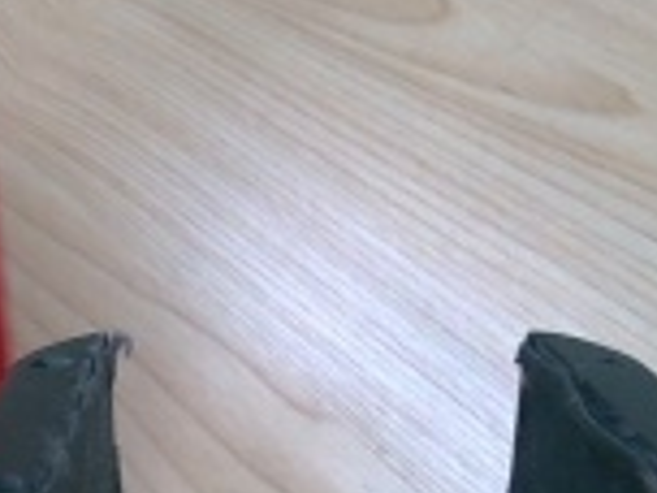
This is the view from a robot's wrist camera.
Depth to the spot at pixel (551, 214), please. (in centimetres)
20.1

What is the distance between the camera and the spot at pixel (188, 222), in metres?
0.215

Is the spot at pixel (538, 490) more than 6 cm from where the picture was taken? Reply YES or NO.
YES.

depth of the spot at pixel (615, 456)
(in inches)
3.0

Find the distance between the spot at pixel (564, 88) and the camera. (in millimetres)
217

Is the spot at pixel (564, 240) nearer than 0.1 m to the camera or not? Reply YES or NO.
NO.

